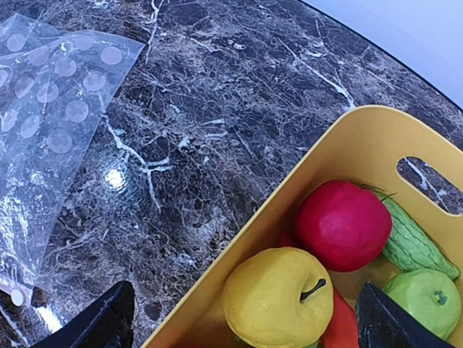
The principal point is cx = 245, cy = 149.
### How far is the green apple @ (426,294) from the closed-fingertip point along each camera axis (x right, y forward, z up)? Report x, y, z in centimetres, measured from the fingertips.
(13.9, 8.8, -5.8)

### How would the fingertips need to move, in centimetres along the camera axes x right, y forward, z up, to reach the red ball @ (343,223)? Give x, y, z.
(7.0, 10.9, 0.0)

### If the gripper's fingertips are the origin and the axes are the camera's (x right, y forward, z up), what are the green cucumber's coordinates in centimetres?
(14.7, 13.8, -3.7)

